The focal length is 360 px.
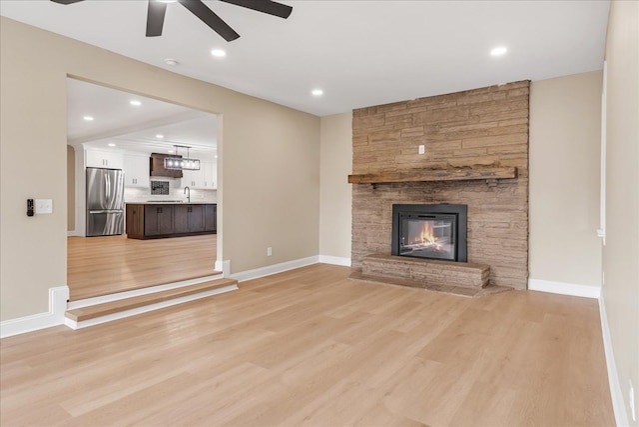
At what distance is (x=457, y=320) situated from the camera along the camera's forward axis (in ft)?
11.3

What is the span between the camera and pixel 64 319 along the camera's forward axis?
332 cm

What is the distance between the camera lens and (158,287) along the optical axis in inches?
163

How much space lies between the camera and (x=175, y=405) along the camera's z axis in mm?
2010

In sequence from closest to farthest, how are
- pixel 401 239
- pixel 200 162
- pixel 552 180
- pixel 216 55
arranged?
1. pixel 216 55
2. pixel 552 180
3. pixel 401 239
4. pixel 200 162

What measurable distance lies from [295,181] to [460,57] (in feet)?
10.2

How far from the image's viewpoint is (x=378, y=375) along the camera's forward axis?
7.80 ft

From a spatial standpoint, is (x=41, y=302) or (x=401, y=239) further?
(x=401, y=239)

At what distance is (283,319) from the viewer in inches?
137

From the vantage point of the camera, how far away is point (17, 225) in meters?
3.08

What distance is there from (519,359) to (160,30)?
11.8 feet

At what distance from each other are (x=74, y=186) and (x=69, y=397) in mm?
9086

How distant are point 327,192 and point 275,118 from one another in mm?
1632

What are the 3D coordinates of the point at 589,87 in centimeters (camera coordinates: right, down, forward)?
(314, -146, 420)

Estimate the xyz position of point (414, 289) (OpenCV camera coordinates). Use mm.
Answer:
(1218, 969, 4621)

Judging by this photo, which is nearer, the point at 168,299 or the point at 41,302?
the point at 41,302

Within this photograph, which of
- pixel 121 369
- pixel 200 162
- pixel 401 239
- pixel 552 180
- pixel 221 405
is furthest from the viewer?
pixel 200 162

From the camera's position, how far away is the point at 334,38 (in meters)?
3.35

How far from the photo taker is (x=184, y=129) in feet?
24.0

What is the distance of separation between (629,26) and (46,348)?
162 inches

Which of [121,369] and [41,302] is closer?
[121,369]

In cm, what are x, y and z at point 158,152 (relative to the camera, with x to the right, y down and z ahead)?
(-470, -177, 1054)

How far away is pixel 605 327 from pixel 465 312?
3.68ft
